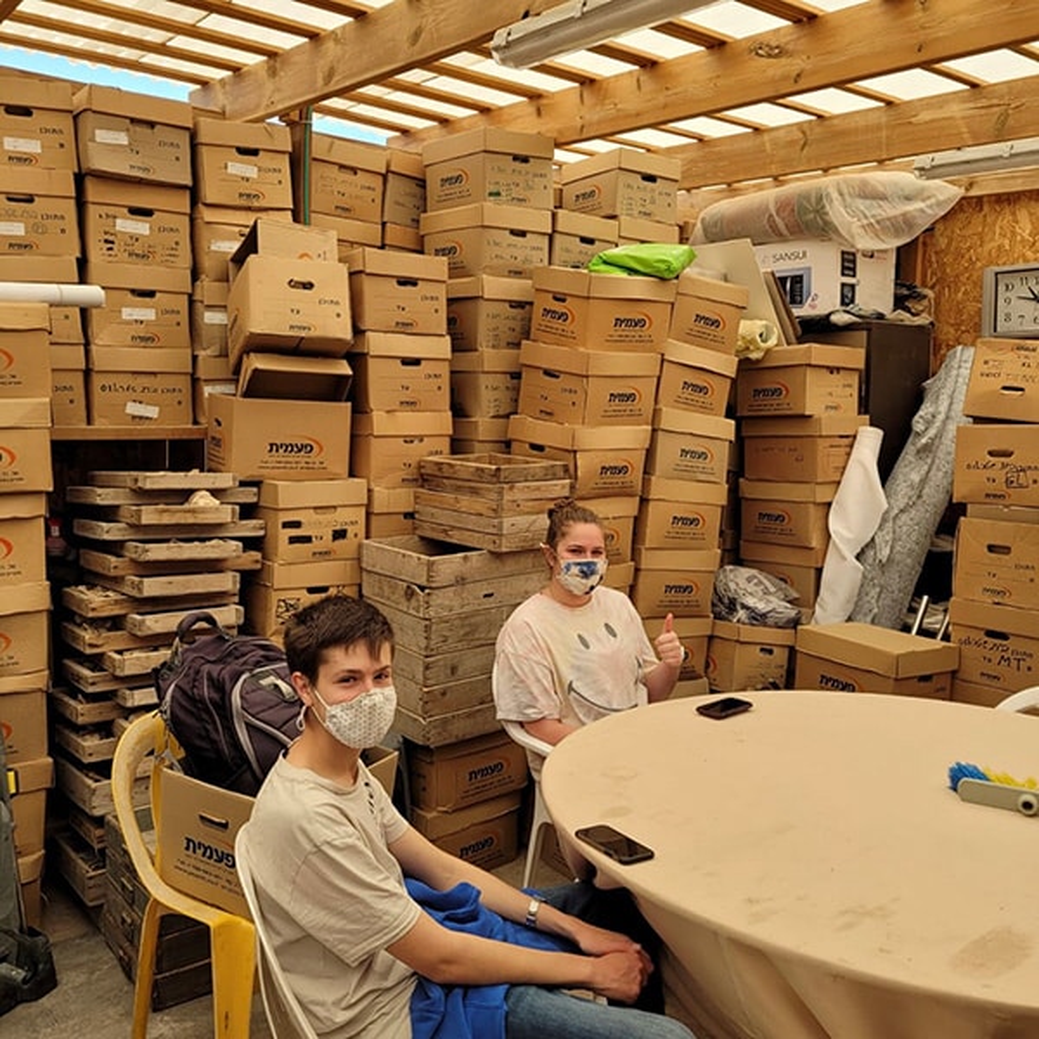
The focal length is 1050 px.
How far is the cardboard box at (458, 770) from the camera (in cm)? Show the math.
Edges: (403, 774), (526, 755)
Actual span ~ 40.7 cm
Span in the image = sqrt((526 - 403)**2 + (774 - 755)**2) = 124 px
Distance from the camera = focal length * actual span / span in the image = 1050 * 40.7 / 124 = 344.6 cm
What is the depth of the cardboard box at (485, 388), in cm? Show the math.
Edges: (450, 384), (519, 384)
Actual span ~ 28.3 cm
Span in the image = 519 - 450 = 69 px
Distance from the camera = focal length * actual span / span in the image = 1050 * 28.3 / 69 = 430.7 cm
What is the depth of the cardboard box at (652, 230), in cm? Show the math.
Edges: (618, 230), (679, 230)
Actual span ~ 28.6 cm
Span in the image = 679 - 618 = 61 px
Distance from the camera = focal length * actual span / span in the image = 1050 * 28.6 / 61 = 492.3 cm
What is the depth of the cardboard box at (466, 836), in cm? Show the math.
Edges: (409, 817), (522, 802)
Actual span ~ 38.2 cm
Span in the image = sqrt((522 - 409)**2 + (817 - 802)**2) = 114 px
Distance from the camera = focal length * actual span / span in the image = 1050 * 38.2 / 114 = 351.8 cm
